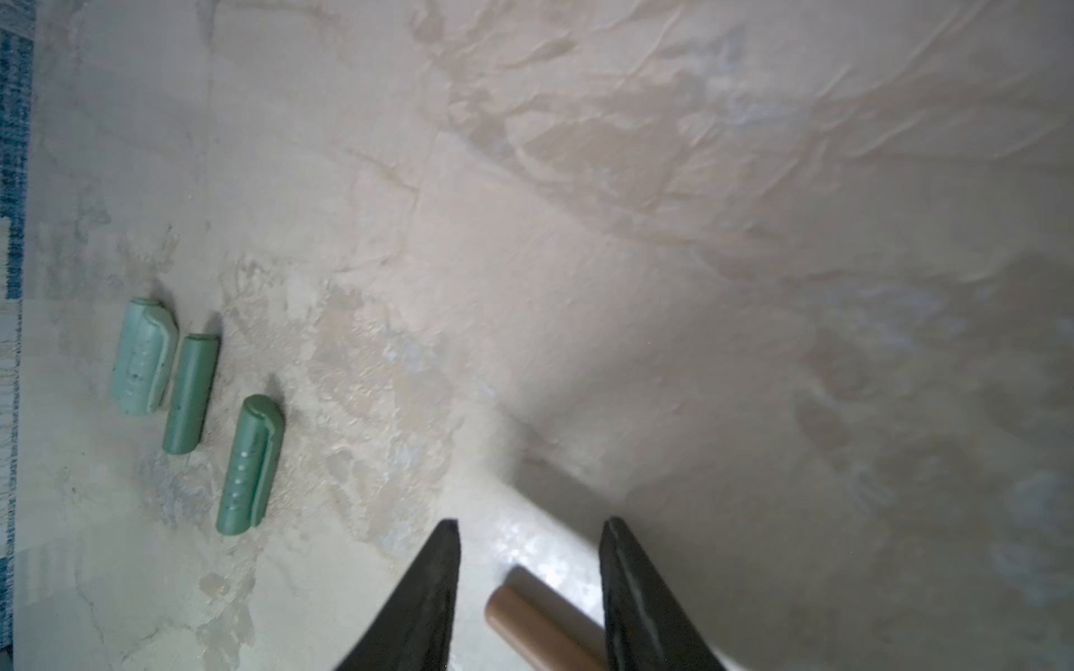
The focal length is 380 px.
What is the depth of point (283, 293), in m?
0.15
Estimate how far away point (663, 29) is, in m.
0.09
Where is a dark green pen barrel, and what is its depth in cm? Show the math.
Pixel: (199, 353)
Edges: (178, 454), (203, 334)
Size in pixels = sqrt((203 - 178)^2 + (454 - 334)^2) = 123 px
True size ≈ 5.8 cm
Depth = focal length * true size / size in pixels = 380 * 5.8 / 123 = 17.9 cm
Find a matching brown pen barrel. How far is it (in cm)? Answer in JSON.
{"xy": [516, 620], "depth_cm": 10.5}
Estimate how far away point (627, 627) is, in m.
0.08
